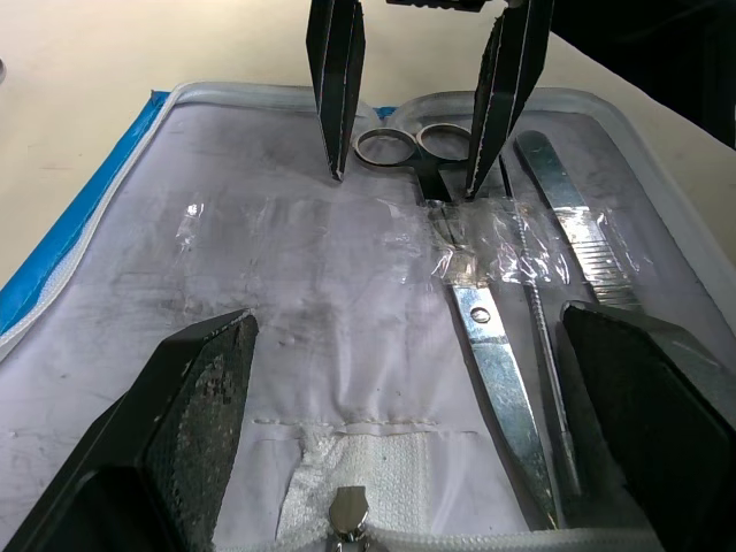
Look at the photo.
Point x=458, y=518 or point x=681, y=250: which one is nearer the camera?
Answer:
point x=458, y=518
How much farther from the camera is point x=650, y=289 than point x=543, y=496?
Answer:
about 32 mm
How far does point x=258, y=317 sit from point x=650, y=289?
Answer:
about 95 mm
